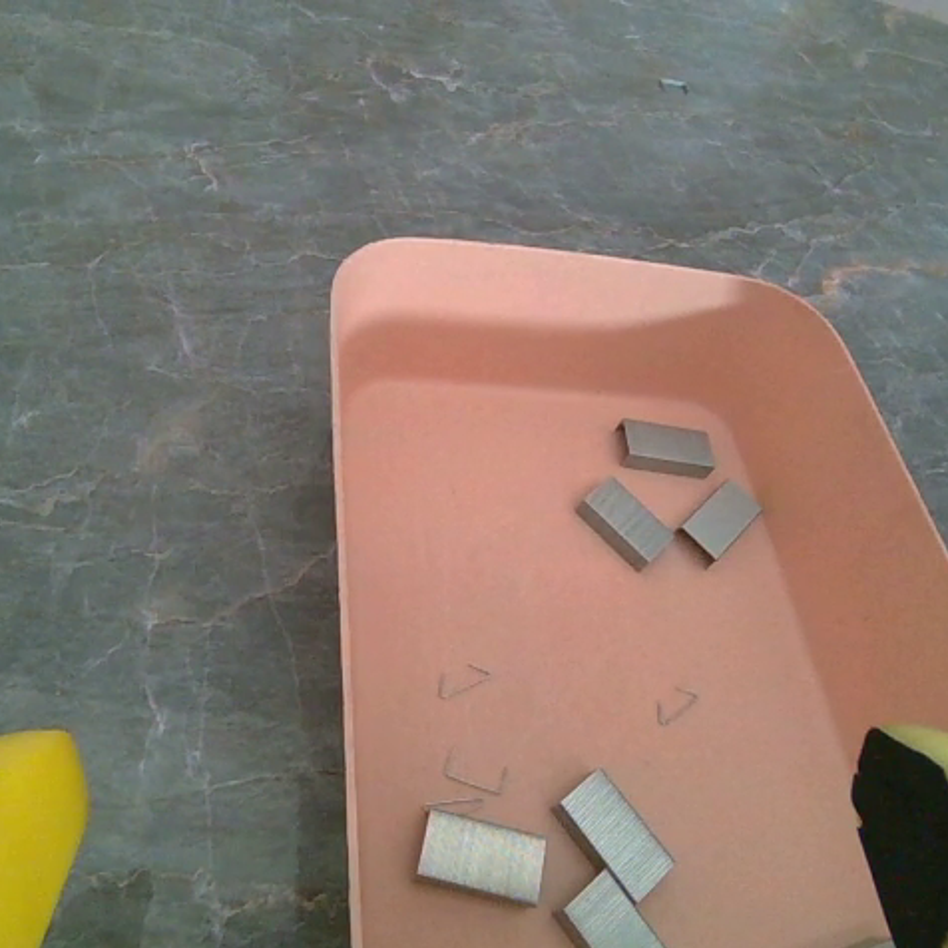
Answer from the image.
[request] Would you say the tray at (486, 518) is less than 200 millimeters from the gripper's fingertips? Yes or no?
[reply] Yes
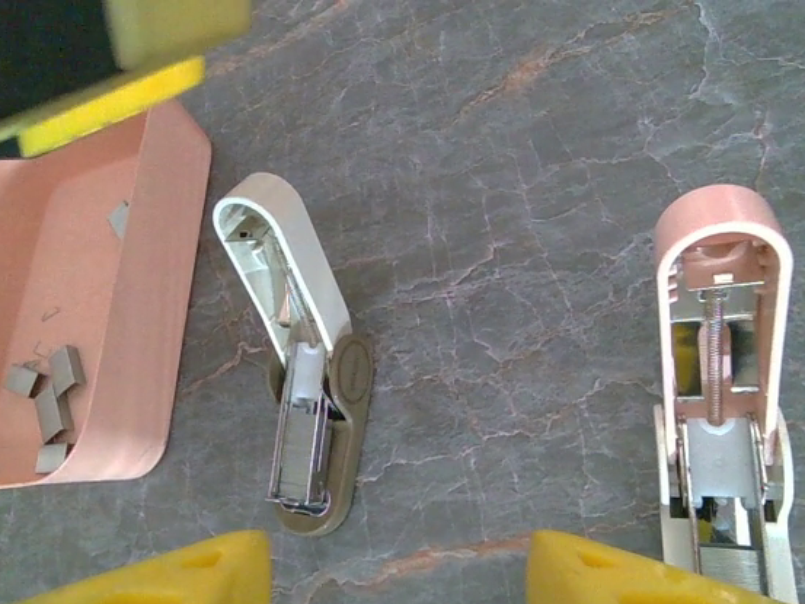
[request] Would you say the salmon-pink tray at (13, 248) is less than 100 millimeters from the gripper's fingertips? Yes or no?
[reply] No
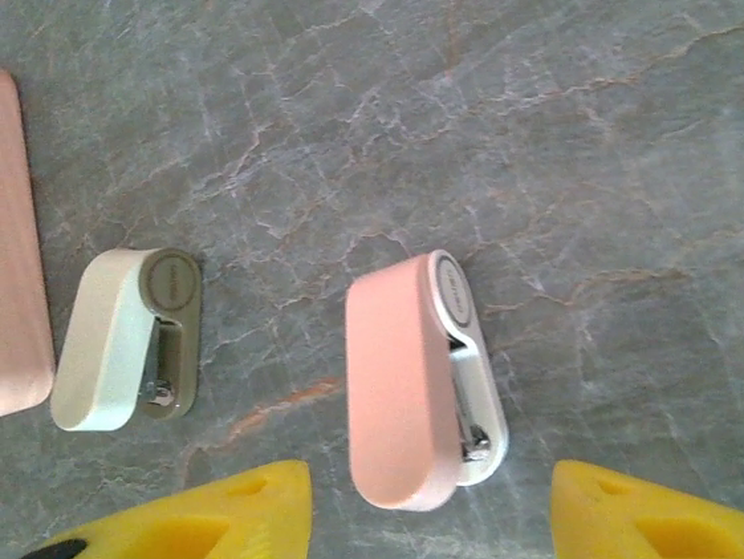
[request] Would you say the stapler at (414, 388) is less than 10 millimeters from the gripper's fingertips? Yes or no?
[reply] No
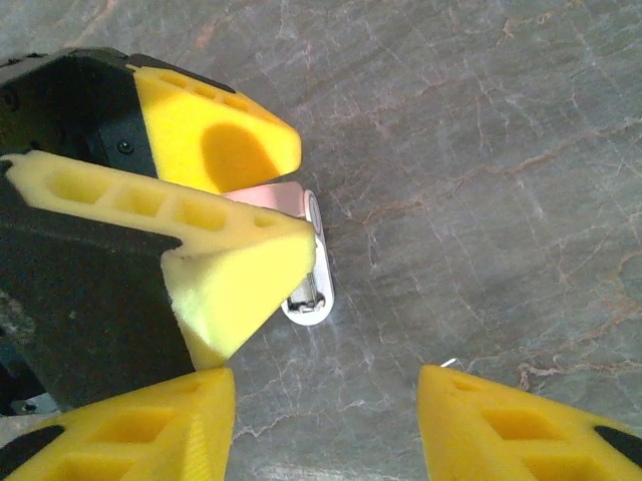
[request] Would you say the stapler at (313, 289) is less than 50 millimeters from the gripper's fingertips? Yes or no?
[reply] No
